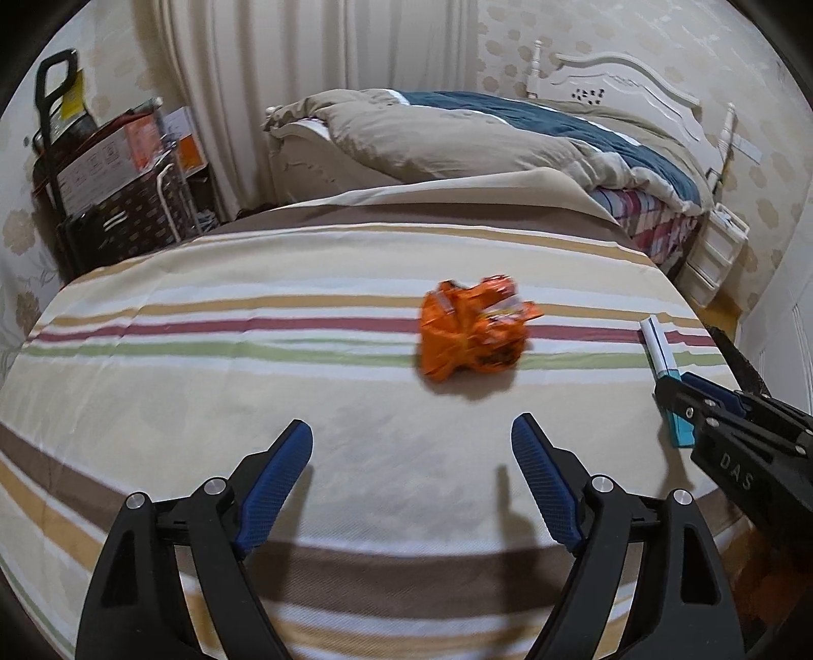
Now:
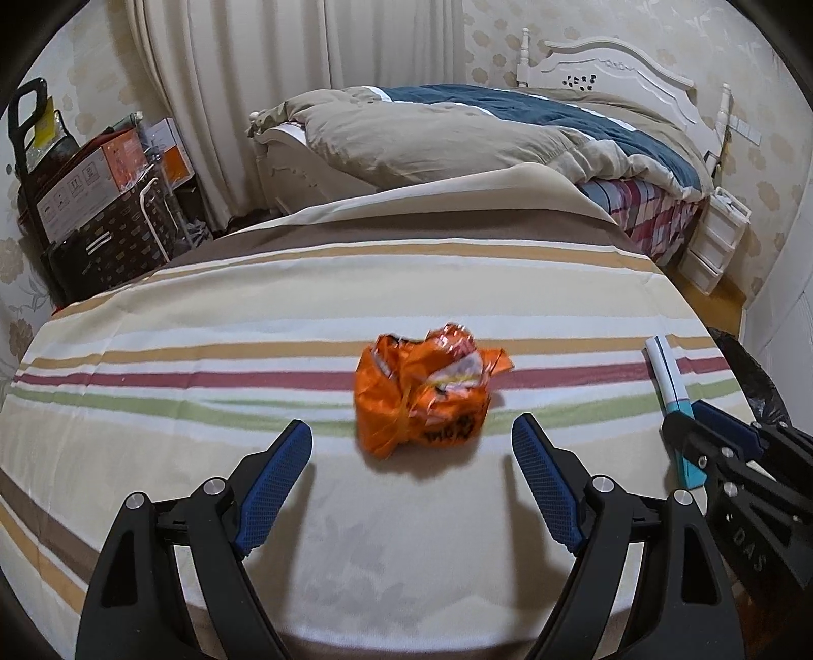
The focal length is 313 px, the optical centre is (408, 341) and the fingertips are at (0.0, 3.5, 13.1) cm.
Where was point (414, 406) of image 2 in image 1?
[473, 331]
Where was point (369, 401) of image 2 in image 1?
[433, 329]
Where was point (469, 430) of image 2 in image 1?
[510, 359]
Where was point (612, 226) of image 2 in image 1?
[615, 226]
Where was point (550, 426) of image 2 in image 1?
[569, 368]
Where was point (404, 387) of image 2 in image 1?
[462, 319]
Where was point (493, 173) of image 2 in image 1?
[513, 174]
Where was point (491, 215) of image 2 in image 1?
[512, 209]
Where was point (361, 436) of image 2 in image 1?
[423, 361]
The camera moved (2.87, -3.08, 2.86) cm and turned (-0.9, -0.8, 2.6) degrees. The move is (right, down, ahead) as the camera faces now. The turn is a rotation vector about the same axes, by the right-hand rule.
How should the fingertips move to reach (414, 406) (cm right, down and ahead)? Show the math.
In image 1: (473, 331)
Lens distortion: small
Without the rotation = (473, 331) rotated by (0.9, 0.8, -2.6) degrees = (477, 323)
Disparity in y = 323 - 406 = -83 px
Pixels from centre = 323 - 341 = -18 px
Depth = (focal length * move down - pixels from centre * move ahead) / disparity = (313 * (-3.08) - (-18) * 2.86) / (-83) = (-964.04 - (-51.48)) / (-83) = -912.56 / (-83) = 11.0 cm
Right of the camera = (x - centre x) * depth / focal length = (414 - 408) * 11.0 / 313 = 0.2 cm
Down from the camera = (y - centre y) * depth / focal length = (406 - 341) * 11.0 / 313 = 2.3 cm
Offset = (right, down, depth) - fingertips = (0.2, 2.3, 11.0) - (0.0, 3.5, 13.1) = (0.2, -1.2, -2.1) cm
Would the fingertips close on that exact spot? maybe
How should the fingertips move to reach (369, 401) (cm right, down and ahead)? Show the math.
In image 1: (433, 329)
Lens distortion: small
Without the rotation = (433, 329) rotated by (0.9, 0.8, -2.6) degrees = (437, 323)
Disparity in y = 323 - 401 = -78 px
Pixels from centre = 323 - 341 = -18 px
Depth = (focal length * move down - pixels from centre * move ahead) / disparity = (313 * (-3.08) - (-18) * 2.86) / (-78) = (-964.04 - (-51.48)) / (-78) = -912.56 / (-78) = 11.7 cm
Right of the camera = (x - centre x) * depth / focal length = (369 - 408) * 11.7 / 313 = -1.5 cm
Down from the camera = (y - centre y) * depth / focal length = (401 - 341) * 11.7 / 313 = 2.2 cm
Offset = (right, down, depth) - fingertips = (-1.5, 2.2, 11.7) - (0.0, 3.5, 13.1) = (-1.5, -1.3, -1.4) cm
Would the fingertips close on that exact spot? maybe
